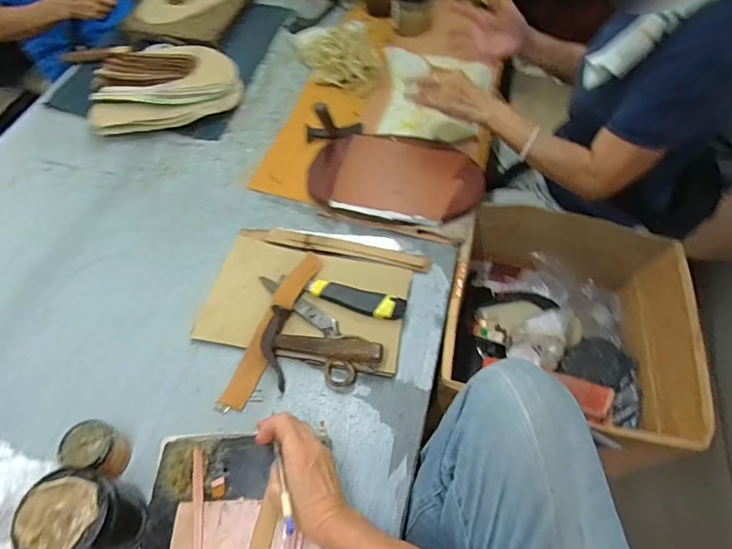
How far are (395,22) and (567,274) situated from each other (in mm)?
703

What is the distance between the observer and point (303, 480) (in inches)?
18.42

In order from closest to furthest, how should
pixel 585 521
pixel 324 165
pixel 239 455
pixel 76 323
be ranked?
pixel 585 521, pixel 239 455, pixel 76 323, pixel 324 165

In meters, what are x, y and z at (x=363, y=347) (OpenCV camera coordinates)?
(-0.004, 0.097, 0.609)

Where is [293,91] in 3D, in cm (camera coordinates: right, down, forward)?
(-15.8, -39.8, 99.0)

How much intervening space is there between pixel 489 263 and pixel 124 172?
2.427 ft

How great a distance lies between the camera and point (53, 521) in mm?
426

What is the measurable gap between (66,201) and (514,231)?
2.701 ft

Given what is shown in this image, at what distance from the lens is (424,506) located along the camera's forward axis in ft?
1.592

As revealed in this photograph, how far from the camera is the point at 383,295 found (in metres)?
0.671

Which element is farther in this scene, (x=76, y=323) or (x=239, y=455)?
(x=76, y=323)

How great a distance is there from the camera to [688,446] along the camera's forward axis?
58.7 cm

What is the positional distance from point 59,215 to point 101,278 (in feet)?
0.547

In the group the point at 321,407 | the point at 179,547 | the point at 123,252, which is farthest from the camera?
the point at 123,252

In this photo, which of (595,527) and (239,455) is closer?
(595,527)

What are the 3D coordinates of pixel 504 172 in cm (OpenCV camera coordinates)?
(33.0, -24.5, 111.5)

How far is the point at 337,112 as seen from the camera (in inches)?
37.94

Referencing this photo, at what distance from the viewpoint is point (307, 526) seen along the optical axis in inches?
17.65

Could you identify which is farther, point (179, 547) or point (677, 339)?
point (677, 339)

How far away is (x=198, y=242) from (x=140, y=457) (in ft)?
1.154

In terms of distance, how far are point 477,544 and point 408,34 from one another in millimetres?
1055

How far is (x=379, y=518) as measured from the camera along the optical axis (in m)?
0.535

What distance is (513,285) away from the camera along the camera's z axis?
0.945 metres
